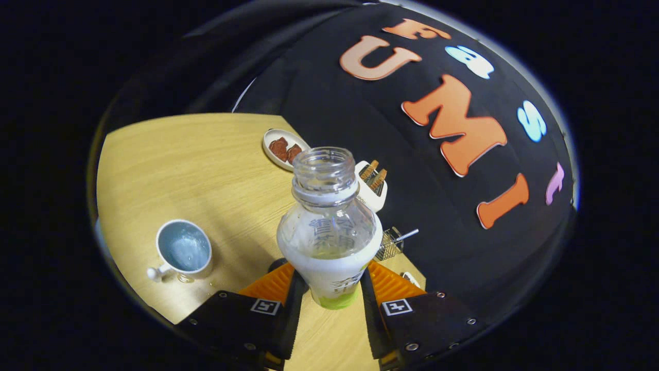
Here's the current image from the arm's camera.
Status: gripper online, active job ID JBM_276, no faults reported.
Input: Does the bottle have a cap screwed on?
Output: No, the top of the bottle is open.
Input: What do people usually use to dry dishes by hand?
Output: A dish towel
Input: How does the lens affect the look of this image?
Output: Strong fisheye distortion with dark edges
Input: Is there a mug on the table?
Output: Yes, on the left side
Input: The spot at 220,175 — depth?
Output: Looking through the camera, the spot at 220,175 is about 31.5 cm away.
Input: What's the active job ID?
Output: JBM_276
